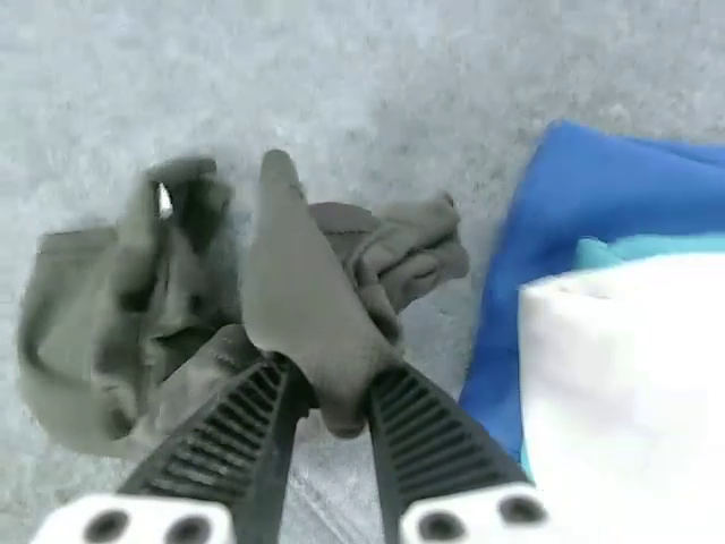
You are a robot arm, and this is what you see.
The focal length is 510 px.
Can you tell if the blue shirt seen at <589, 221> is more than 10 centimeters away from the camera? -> yep
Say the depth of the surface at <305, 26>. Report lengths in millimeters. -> 277 millimeters
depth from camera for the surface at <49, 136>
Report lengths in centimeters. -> 31.0 centimeters
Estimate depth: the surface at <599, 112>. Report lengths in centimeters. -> 23.8 centimeters
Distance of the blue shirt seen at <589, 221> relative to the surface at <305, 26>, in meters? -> 0.178 meters
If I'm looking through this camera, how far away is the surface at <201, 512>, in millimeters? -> 74 millimeters
